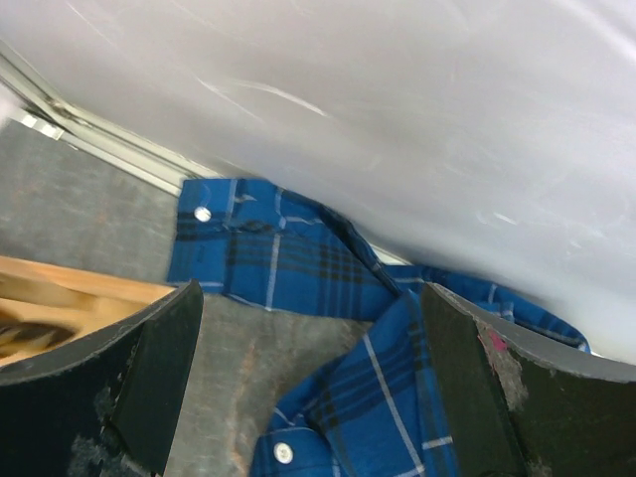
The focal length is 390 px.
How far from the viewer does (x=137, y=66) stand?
290 millimetres

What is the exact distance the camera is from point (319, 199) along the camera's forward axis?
35.9cm

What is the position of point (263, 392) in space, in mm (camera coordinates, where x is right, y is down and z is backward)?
(-45, 130, -331)

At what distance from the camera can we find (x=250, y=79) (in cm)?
22.8

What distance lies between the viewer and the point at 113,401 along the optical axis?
84 mm

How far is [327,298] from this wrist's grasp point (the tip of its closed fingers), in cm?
19.4

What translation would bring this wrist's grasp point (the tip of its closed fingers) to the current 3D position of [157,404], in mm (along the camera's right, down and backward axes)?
(-42, 25, 42)

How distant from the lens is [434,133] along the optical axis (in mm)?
187

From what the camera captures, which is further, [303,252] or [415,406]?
[303,252]

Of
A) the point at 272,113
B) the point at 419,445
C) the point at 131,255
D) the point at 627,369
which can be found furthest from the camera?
the point at 131,255

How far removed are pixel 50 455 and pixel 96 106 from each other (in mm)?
456

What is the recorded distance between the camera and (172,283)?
356mm

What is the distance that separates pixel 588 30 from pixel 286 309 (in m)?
0.280

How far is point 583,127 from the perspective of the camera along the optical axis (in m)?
0.140

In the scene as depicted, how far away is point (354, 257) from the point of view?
36.0 centimetres

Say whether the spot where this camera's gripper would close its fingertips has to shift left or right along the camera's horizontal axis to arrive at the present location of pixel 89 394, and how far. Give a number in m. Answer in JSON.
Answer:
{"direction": "left", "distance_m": 0.042}

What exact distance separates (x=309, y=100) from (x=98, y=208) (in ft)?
0.945

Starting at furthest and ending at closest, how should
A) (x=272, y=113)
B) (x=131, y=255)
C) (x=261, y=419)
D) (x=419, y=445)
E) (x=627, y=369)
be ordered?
(x=131, y=255), (x=261, y=419), (x=272, y=113), (x=419, y=445), (x=627, y=369)

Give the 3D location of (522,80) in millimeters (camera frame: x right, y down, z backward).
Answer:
(73, -56, -136)

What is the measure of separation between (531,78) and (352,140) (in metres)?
0.114

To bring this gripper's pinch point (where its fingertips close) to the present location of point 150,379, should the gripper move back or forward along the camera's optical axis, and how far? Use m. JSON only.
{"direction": "back", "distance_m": 0.046}

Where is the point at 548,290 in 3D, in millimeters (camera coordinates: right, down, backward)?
(172, 38, -285)

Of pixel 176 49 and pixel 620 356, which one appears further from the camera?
pixel 620 356

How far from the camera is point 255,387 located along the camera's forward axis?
33.3 centimetres

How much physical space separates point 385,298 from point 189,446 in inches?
8.17

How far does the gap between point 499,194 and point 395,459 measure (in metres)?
0.154

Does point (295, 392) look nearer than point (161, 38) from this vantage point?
No
